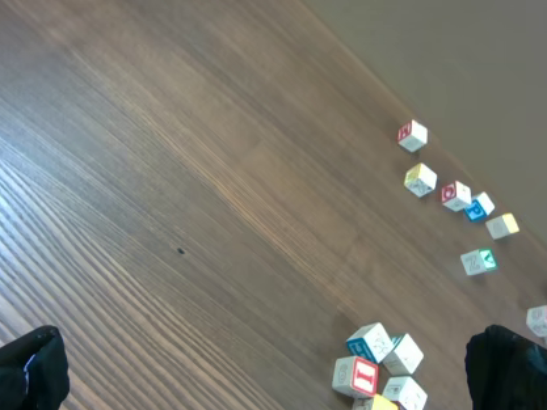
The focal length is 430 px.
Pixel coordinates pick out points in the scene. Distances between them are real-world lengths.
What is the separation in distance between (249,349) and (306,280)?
9.7 cm

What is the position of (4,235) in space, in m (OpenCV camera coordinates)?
(-0.208, 0.023, 0.328)

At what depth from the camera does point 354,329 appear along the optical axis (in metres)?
0.455

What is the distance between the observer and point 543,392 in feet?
0.242

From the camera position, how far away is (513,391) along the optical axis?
0.273 feet

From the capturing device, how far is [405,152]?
629 millimetres

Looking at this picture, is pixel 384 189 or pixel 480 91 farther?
pixel 480 91

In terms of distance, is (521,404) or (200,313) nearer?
(521,404)

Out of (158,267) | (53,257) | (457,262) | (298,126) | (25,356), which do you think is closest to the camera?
(25,356)

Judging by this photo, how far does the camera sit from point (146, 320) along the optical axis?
35.5cm

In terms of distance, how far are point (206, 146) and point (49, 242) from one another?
0.183 m

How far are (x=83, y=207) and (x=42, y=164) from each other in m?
0.051

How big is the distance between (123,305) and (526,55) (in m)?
0.578

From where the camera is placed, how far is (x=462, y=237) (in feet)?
2.010

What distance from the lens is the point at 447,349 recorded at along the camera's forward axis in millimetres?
510

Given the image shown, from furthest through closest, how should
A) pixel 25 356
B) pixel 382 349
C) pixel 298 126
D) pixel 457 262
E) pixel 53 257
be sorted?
pixel 457 262, pixel 298 126, pixel 382 349, pixel 53 257, pixel 25 356

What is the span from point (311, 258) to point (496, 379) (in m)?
0.376

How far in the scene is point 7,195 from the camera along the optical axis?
34.0 centimetres

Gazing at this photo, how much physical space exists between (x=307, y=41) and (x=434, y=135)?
25.7 cm

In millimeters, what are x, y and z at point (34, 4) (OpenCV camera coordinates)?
(-239, -201, 421)

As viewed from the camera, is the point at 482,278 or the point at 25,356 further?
the point at 482,278

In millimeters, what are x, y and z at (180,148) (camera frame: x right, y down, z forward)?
(-96, -58, 438)

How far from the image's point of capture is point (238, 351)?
0.383 metres
